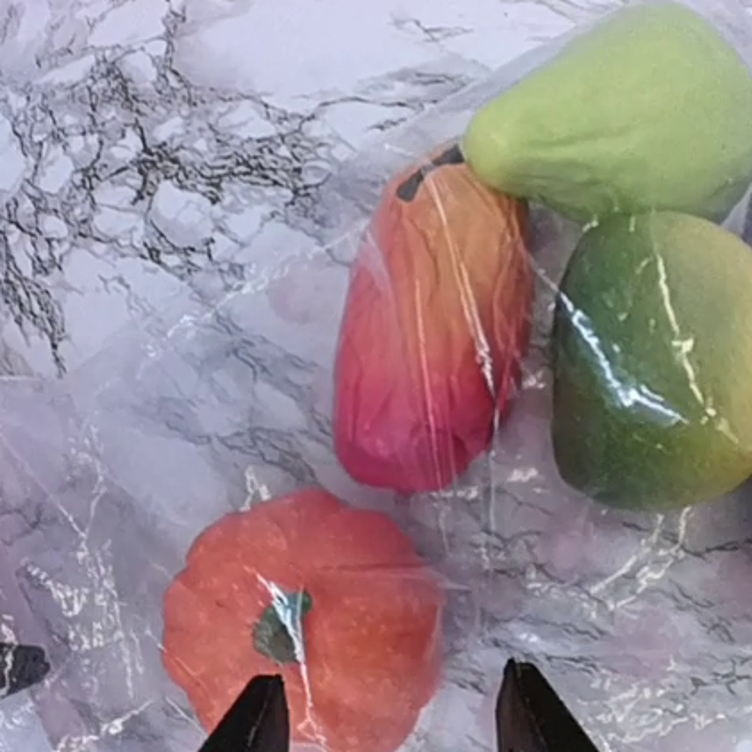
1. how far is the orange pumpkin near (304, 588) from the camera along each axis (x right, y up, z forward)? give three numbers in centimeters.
-1.8, -4.8, 14.1
